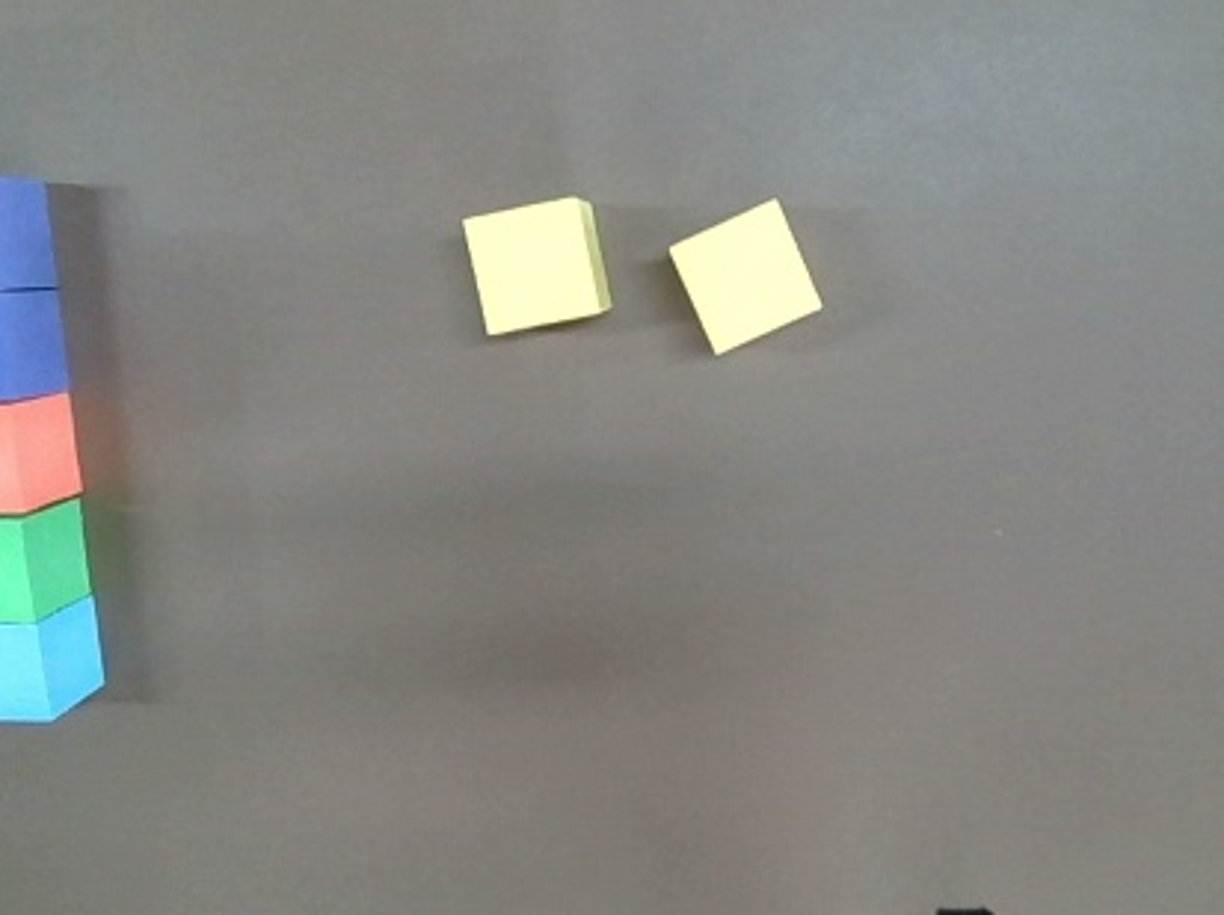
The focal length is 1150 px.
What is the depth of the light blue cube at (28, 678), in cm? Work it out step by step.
Physical span ~ 5.8 cm
Opposite edges: (18, 624), (36, 720)
Apparent span = sqrt((36 - 18)**2 + (720 - 624)**2) = 98 px
Distance from the camera = focal length * physical span / apparent span = 1150 * 5.8 / 98 = 68.1 cm
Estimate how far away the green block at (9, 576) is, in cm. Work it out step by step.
Physical span ~ 5.8 cm
Opposite edges: (2, 519), (15, 618)
Apparent span = sqrt((15 - 2)**2 + (618 - 519)**2) = 100 px
Distance from the camera = focal length * physical span / apparent span = 1150 * 5.8 / 100 = 66.7 cm
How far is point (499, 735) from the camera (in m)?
0.72
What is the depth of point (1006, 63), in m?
0.61
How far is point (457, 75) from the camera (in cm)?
63.3
